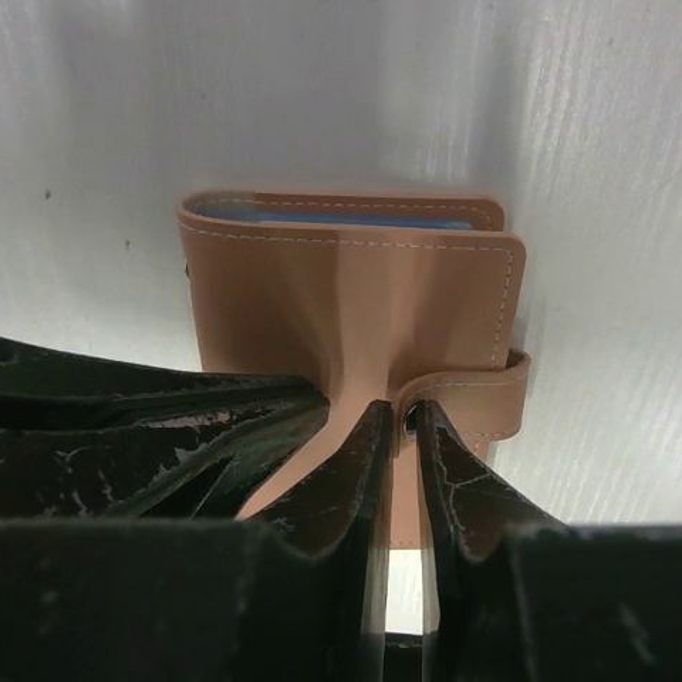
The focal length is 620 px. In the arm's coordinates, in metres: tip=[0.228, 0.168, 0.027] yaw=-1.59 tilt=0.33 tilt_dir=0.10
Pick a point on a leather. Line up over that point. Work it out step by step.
Leather: pixel (360, 306)
Going straight down, the gripper lands at: (403, 397)
Gap right in the picture ≈ -0.010 m
Gap up in the picture ≈ 0.026 m
Picture right, in the arm's axes = (cos(yaw), sin(yaw)) = (cos(-1.59), sin(-1.59)) = (-0.019, -1.000)
Picture up, in the arm's axes = (-sin(yaw), cos(yaw)) = (1.000, -0.019)
Move = gap right * picture right + gap up * picture up = -0.010 * (-0.019, -1.000) + 0.026 * (1.000, -0.019) = (0.026, 0.010) m
Goal = tip + move = (0.228, 0.168) + (0.026, 0.010) = (0.254, 0.178) m
Length of the move = sqrt(0.026^2 + 0.010^2) = 0.028 m
Lined up before the move (within 0.02 m)? 0.028 >= 0.02, so no
